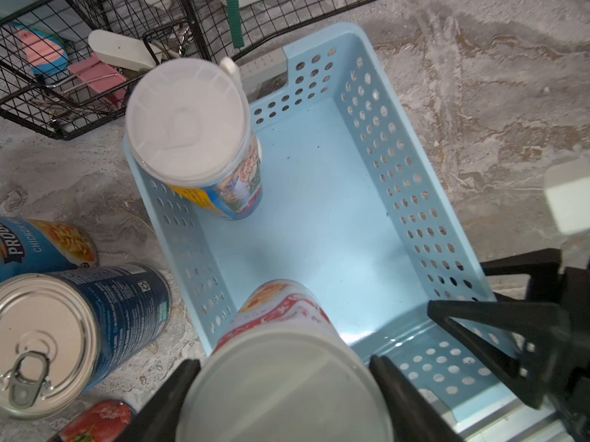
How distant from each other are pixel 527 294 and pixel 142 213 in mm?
360

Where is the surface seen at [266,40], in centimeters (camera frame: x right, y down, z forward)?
(-3.2, -18.5, 27.4)

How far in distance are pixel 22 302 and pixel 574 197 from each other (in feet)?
1.100

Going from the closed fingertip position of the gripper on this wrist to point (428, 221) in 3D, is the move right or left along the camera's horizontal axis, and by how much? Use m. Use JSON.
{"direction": "right", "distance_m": 0.118}

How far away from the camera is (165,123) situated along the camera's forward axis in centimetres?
12.5

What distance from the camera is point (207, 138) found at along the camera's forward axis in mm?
126

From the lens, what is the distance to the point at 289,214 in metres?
0.270

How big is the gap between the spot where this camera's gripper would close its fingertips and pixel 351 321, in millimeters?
189

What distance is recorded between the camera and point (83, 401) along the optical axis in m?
0.247

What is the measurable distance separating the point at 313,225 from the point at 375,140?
100mm

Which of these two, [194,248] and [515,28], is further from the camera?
[515,28]

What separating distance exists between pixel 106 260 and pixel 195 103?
22.2 cm

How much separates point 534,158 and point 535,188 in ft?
0.105

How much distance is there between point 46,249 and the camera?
0.199m

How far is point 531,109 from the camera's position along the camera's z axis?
29.4cm

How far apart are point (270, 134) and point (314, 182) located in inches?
2.75

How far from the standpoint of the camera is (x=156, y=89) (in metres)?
0.126

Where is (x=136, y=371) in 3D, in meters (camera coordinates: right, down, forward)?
(-0.167, 0.149, 0.251)

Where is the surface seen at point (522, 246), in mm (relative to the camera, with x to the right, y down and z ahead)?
(249, 26, 281)

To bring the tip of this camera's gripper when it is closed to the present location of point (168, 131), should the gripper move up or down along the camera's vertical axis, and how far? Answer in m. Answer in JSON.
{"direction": "up", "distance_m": 0.095}

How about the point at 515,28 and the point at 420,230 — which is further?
the point at 515,28

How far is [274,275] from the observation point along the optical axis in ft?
0.870

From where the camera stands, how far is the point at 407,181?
22.2cm

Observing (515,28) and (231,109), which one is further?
(515,28)

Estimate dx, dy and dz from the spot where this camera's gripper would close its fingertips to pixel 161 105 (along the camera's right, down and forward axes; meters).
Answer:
(-0.065, -0.108, 0.031)

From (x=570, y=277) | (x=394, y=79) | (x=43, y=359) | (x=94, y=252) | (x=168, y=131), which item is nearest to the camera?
(x=168, y=131)

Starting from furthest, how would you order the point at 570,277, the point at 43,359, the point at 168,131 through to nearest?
the point at 570,277, the point at 43,359, the point at 168,131
